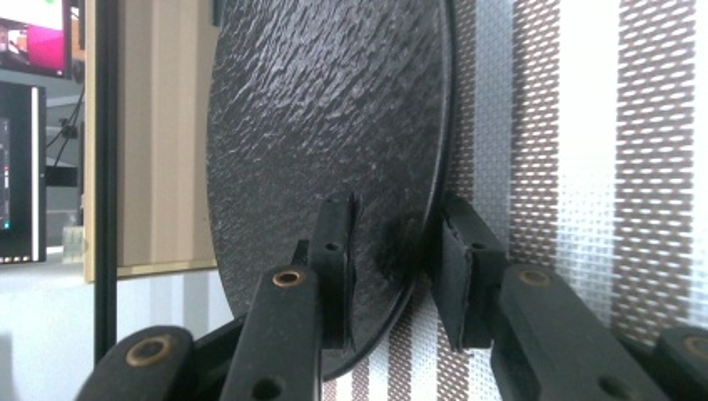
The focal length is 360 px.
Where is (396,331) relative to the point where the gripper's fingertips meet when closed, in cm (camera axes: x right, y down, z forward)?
(0.5, 3.8, 1.0)

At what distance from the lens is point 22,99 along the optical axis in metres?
1.207

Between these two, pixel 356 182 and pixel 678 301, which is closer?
pixel 678 301

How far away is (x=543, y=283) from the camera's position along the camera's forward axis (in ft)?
0.210

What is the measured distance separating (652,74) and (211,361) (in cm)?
9.5

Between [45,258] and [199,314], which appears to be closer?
[199,314]

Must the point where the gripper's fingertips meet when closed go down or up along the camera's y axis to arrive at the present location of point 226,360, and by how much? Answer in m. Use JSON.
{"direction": "down", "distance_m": 0.021}

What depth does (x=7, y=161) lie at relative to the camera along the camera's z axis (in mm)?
1186

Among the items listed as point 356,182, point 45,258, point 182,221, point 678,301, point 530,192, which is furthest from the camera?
point 45,258

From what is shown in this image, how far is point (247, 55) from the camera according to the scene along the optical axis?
0.205 m

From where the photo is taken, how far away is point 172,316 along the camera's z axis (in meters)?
1.104

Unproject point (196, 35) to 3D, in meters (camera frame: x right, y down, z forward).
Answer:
(-0.512, -0.527, 1.159)

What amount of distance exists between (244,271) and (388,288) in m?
0.132

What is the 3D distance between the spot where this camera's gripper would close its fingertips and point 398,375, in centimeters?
5.3

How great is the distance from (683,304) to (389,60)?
0.261 ft

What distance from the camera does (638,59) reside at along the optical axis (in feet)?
0.222

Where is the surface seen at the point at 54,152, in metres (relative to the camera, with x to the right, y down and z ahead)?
(-1.156, -0.180, 1.380)

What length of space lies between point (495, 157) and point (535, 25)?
1.25 inches

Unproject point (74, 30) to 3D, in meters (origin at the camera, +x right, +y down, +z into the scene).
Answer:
(-0.959, -0.576, 1.227)

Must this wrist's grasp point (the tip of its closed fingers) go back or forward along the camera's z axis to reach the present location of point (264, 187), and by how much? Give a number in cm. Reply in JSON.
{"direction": "forward", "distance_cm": 7.9}

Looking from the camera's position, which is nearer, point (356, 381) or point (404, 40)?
point (404, 40)

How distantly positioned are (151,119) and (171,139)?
0.078 meters

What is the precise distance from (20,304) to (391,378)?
1.175 m

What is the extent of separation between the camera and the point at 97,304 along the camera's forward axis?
763 mm

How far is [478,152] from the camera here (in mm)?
97

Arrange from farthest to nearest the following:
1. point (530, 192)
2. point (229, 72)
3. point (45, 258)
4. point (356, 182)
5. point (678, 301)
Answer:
point (45, 258) > point (229, 72) > point (356, 182) > point (530, 192) > point (678, 301)

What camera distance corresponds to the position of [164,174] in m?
1.114
